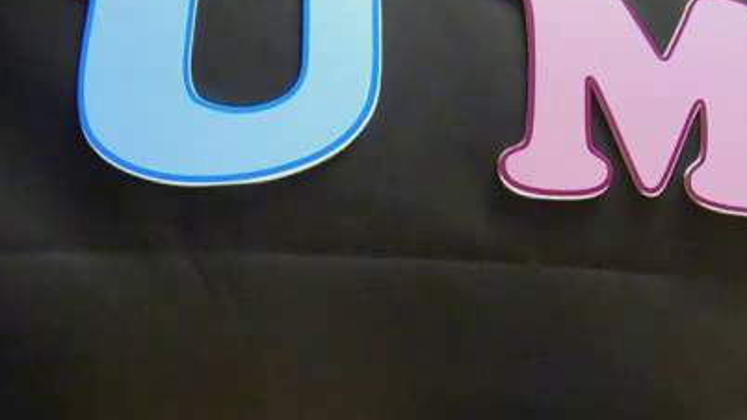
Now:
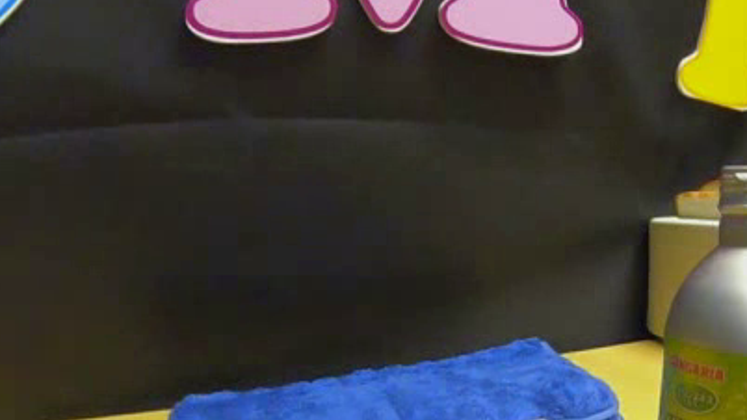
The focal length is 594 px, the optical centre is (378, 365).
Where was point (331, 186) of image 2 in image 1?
[601, 324]
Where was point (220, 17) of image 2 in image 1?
[526, 173]
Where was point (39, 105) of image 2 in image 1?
[370, 228]
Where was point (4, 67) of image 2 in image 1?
[339, 189]
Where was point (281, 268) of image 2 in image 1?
[555, 390]
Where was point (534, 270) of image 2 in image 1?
[745, 400]
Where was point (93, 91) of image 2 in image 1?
[419, 224]
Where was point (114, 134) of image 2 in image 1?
[434, 263]
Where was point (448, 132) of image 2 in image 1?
[690, 282]
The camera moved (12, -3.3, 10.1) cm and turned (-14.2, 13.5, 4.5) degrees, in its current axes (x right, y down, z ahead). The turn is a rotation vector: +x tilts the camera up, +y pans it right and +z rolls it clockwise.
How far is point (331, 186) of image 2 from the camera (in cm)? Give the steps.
In image 1: (601, 324)
Lens distortion: too large to triangulate
Depth ≈ 48.7 cm
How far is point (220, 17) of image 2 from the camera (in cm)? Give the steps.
In image 1: (526, 173)
Lens distortion: too large to triangulate
Depth ≈ 37.9 cm
